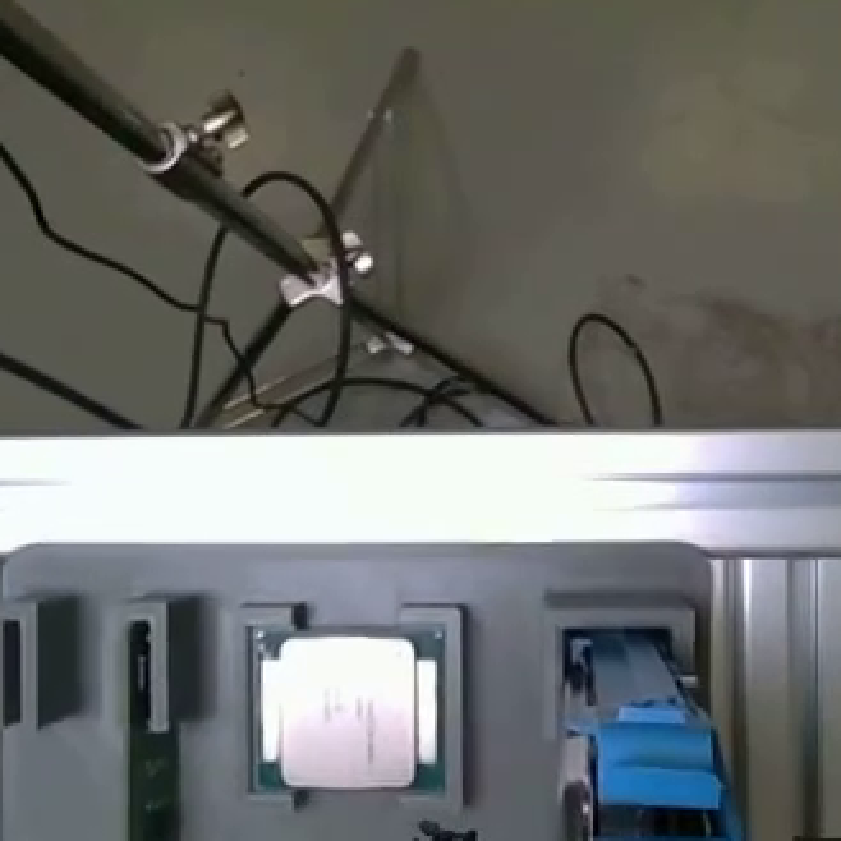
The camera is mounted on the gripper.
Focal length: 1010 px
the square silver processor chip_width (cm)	3.9
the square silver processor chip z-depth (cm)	27.9
